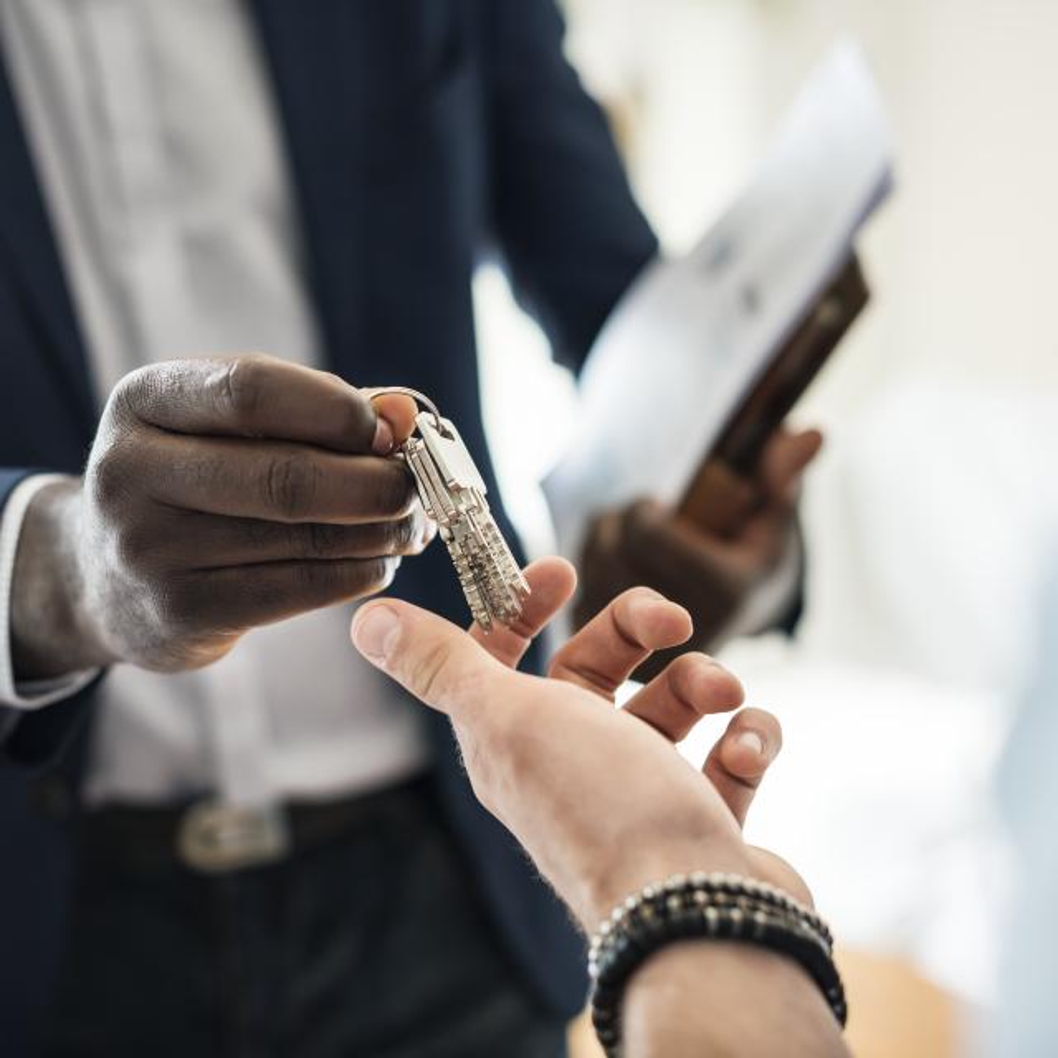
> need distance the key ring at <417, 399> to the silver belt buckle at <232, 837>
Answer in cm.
38.9
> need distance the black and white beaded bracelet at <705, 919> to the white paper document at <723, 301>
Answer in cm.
38.8
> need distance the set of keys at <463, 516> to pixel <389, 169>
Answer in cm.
38.1
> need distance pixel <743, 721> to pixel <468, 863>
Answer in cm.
39.6
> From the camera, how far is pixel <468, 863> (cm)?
92.1
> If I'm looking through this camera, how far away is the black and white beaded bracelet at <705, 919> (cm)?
48.4
